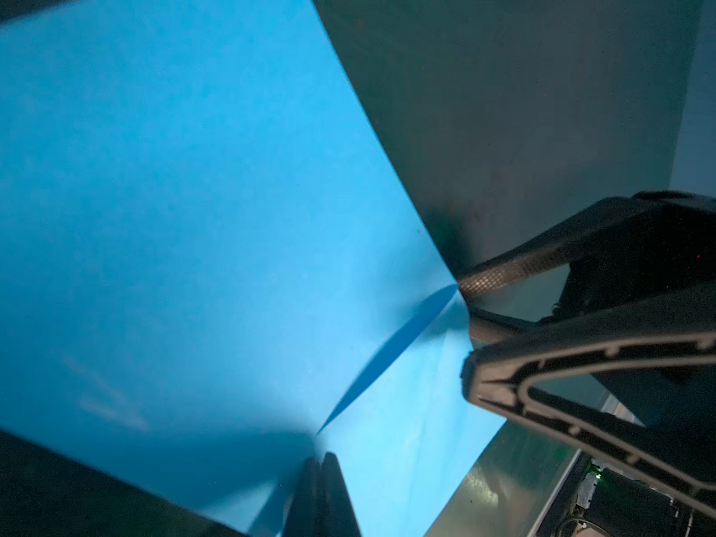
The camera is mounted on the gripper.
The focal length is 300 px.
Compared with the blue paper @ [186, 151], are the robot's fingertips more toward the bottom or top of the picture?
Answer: bottom
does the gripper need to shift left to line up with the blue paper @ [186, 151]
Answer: yes
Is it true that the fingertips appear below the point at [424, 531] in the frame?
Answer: no
